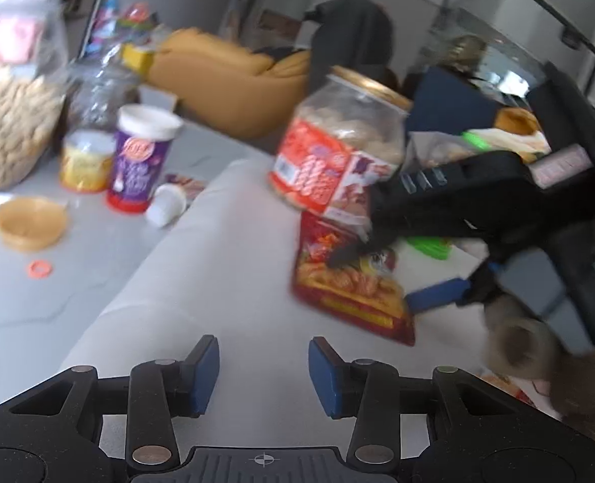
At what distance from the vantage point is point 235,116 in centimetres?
154.2

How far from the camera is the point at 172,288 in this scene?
19.0 cm

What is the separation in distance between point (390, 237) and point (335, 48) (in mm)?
1313

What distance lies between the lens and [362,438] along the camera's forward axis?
0.062 m

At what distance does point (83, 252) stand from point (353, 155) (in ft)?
0.948

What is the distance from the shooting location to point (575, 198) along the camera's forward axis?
0.147 meters

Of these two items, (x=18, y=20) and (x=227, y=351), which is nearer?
(x=227, y=351)

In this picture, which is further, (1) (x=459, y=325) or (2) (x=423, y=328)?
(1) (x=459, y=325)

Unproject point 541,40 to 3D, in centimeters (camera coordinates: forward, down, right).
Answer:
(226.5, -163.0, 202.4)

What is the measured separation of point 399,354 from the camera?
0.756 feet

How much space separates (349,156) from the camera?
1.080ft

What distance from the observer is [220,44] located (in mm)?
1417

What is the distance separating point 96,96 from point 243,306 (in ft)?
1.295

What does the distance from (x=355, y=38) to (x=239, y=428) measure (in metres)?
1.447

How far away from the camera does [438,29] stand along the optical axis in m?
1.528

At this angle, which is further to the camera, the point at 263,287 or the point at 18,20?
the point at 18,20

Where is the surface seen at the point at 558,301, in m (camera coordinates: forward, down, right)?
(0.148, 0.027, 0.126)

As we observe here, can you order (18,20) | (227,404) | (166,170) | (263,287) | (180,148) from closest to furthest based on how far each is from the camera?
(227,404), (263,287), (18,20), (166,170), (180,148)

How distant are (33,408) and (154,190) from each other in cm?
43.1

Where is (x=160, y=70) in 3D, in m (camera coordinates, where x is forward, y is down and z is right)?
(1.432, -0.746, -0.575)

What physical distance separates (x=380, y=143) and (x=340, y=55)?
113.6 cm

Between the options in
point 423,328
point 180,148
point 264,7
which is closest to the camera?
point 423,328

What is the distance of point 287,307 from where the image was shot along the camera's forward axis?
22.2 centimetres
